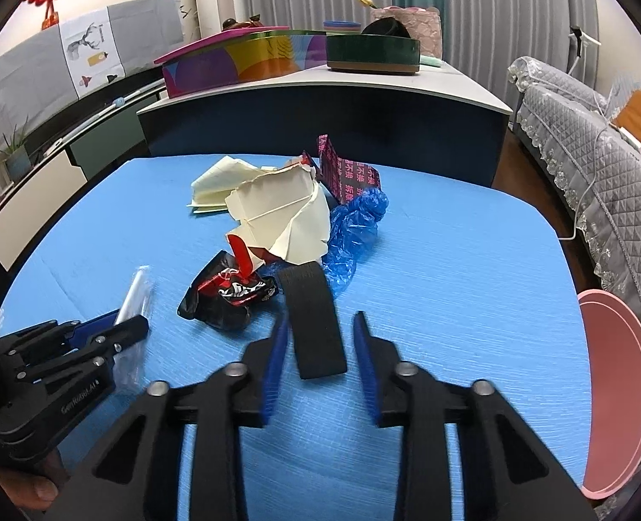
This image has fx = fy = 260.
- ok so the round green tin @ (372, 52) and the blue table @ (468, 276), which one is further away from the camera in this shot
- Comparing the round green tin @ (372, 52) with the blue table @ (468, 276), the object at greater depth is the round green tin.
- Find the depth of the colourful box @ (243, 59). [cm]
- The colourful box @ (243, 59) sits 26.9 centimetres from the camera.
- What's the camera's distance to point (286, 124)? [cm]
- Relative to the camera, point (286, 124) sits at a depth of 29.3 centimetres.
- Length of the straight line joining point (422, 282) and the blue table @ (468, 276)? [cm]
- The real-world distance between point (422, 282) and the blue table @ (468, 276) is approximately 4.0 centimetres.
